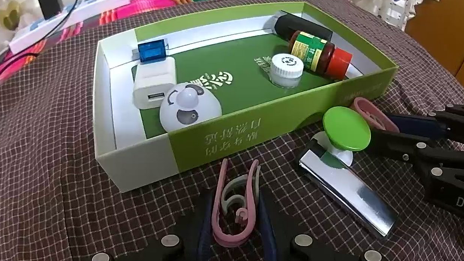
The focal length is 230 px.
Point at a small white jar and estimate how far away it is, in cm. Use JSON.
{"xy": [286, 69], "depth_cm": 16.8}
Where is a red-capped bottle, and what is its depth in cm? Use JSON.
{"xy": [320, 56], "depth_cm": 17.6}
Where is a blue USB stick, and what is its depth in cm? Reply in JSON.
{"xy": [152, 52], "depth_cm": 16.2}
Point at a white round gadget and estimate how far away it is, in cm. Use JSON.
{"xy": [189, 111], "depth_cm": 13.5}
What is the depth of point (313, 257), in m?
0.065
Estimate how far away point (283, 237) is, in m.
0.079
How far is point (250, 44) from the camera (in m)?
0.224
